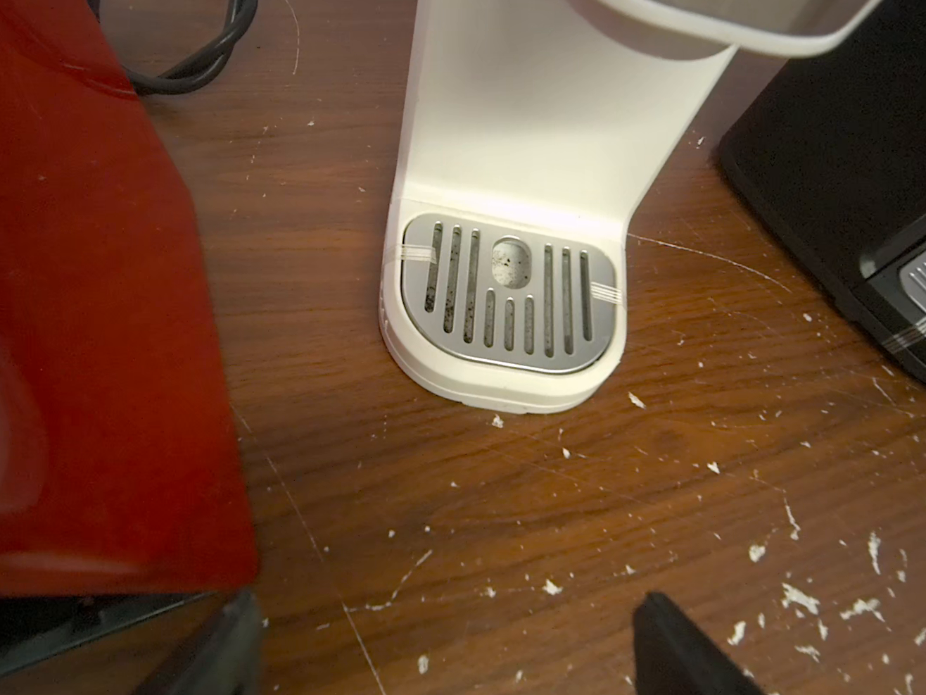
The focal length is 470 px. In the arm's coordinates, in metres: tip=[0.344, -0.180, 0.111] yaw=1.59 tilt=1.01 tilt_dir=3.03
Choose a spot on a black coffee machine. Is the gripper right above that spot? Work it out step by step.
Black coffee machine: pixel (881, 124)
Going straight down, the gripper lands at: (392, 597)
Error right in the picture ≈ 0.238 m
Error up in the picture ≈ 0.199 m
Picture right, in the arm's axes = (cos(yaw), sin(yaw)) = (cos(1.59), sin(1.59)) = (-0.019, 1.000)
Picture up, in the arm's axes = (-sin(yaw), cos(yaw)) = (-1.000, -0.019)
Move = error right × picture right + error up × picture up = 0.238 × (-0.019, 1.000) + 0.199 × (-1.000, -0.019) = (-0.204, 0.234) m
New position = tip + move = (0.344, -0.180) + (-0.204, 0.234) = (0.140, 0.054) m
Distance to move = √((-0.204)² + 0.234²) = 0.310 m
Lined up (within 0.02 m)? 0.310 ≥ 0.02, so no
